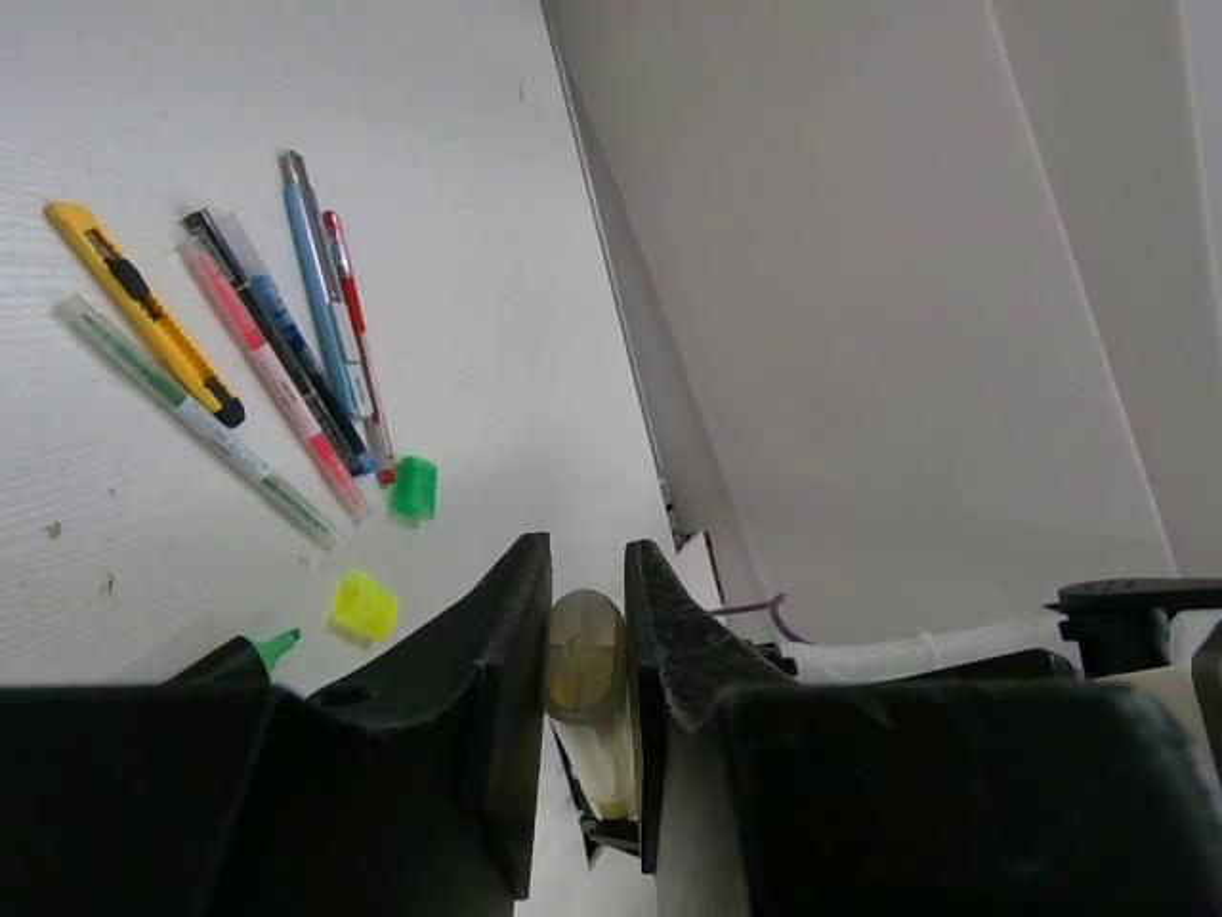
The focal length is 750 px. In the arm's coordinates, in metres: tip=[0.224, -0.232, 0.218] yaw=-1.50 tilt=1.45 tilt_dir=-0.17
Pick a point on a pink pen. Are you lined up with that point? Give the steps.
Pink pen: pixel (222, 297)
Spot straight below the gripper: (7, 645)
Error right in the image ≈ 0.037 m
Error up in the image ≈ 0.159 m
Image right, in the arm's axes = (cos(yaw), sin(yaw)) = (cos(-1.50), sin(-1.50)) = (0.071, -0.997)
Image up, in the arm's axes = (-sin(yaw), cos(yaw)) = (0.997, 0.071)
Move = error right × image right + error up × image up = 0.037 × (0.071, -0.997) + 0.159 × (0.997, 0.071) = (0.161, -0.026) m
New position = tip + move = (0.224, -0.232) + (0.161, -0.026) = (0.385, -0.258) m
Length of the move = √(0.161² + (-0.026)²) = 0.163 m
Lined up (within 0.02 m)? 0.163 ≥ 0.02, so no
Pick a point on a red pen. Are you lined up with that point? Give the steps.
Red pen: pixel (379, 434)
Spot straight below the gripper: (7, 645)
Error right in the image ≈ 0.141 m
Error up in the image ≈ 0.136 m
Image right, in the arm's axes = (cos(yaw), sin(yaw)) = (cos(-1.50), sin(-1.50)) = (0.071, -0.997)
Image up, in the arm's axes = (-sin(yaw), cos(yaw)) = (0.997, 0.071)
Move = error right × image right + error up × image up = 0.141 × (0.071, -0.997) + 0.136 × (0.997, 0.071) = (0.146, -0.131) m
New position = tip + move = (0.224, -0.232) + (0.146, -0.131) = (0.370, -0.363) m
Length of the move = √(0.146² + (-0.131)²) = 0.196 m
Lined up (within 0.02 m)? 0.196 ≥ 0.02, so no
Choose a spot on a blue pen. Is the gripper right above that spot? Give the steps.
Blue pen: pixel (340, 354)
Spot straight below the gripper: (7, 645)
Error right in the image ≈ 0.103 m
Error up in the image ≈ 0.165 m
Image right, in the arm's axes = (cos(yaw), sin(yaw)) = (cos(-1.50), sin(-1.50)) = (0.071, -0.997)
Image up, in the arm's axes = (-sin(yaw), cos(yaw)) = (0.997, 0.071)
Move = error right × image right + error up × image up = 0.103 × (0.071, -0.997) + 0.165 × (0.997, 0.071) = (0.172, -0.091) m
New position = tip + move = (0.224, -0.232) + (0.172, -0.091) = (0.396, -0.323) m
Length of the move = √(0.172² + (-0.091)²) = 0.195 m
Lined up (within 0.02 m)? 0.195 ≥ 0.02, so no
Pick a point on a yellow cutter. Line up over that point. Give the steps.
Yellow cutter: pixel (73, 220)
Spot straight below the gripper: (7, 645)
Error right in the image ≈ -0.025 m (measured parallel to the ground, though from here the point appears right of the landing spot)
Error up in the image ≈ 0.153 m
Image right, in the arm's axes = (cos(yaw), sin(yaw)) = (cos(-1.50), sin(-1.50)) = (0.071, -0.997)
Image up, in the arm's axes = (-sin(yaw), cos(yaw)) = (0.997, 0.071)
Move = error right × image right + error up × image up = -0.025 × (0.071, -0.997) + 0.153 × (0.997, 0.071) = (0.151, 0.036) m
New position = tip + move = (0.224, -0.232) + (0.151, 0.036) = (0.375, -0.196) m
Length of the move = √(0.151² + 0.036²) = 0.155 m
Lined up to begin with (within 0.02 m)? 0.155 ≥ 0.02, so no
